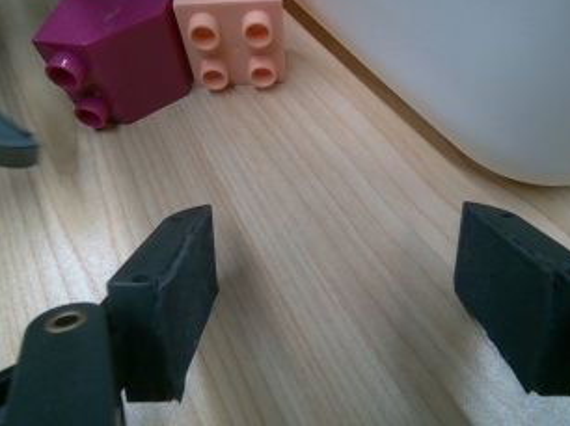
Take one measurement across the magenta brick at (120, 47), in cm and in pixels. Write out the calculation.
Physical size ~ 3.7 cm
Opposite edges: (47, 63), (179, 36)
Apparent size = sqrt((179 - 47)**2 + (63 - 36)**2) = 135 px
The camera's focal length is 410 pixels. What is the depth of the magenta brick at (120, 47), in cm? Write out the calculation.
Depth = focal length * physical size / apparent size = 410 * 3.7 / 135 = 11.2 cm
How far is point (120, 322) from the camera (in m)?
0.061
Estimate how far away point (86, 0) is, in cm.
11.8
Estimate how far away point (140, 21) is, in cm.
11.4
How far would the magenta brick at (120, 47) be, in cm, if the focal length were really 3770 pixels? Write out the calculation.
Depth = focal length * physical size / apparent size = 3770 * 3.7 / 135 = 103.3 cm
